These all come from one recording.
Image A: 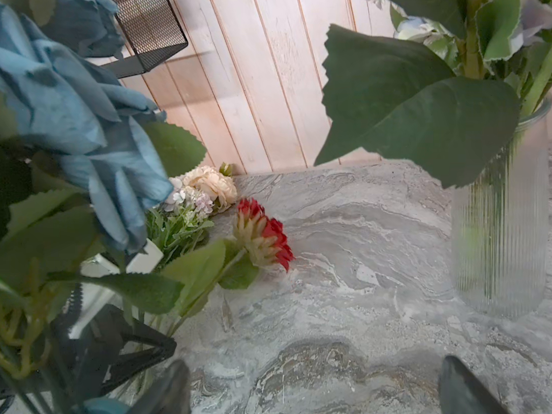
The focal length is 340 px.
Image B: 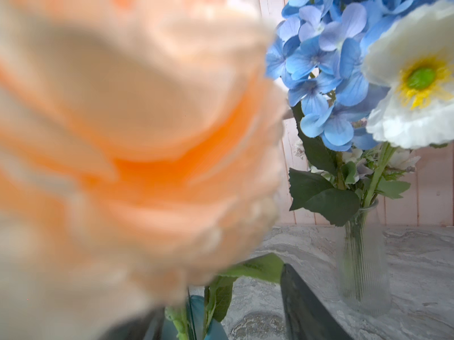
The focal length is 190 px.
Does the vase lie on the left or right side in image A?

Right

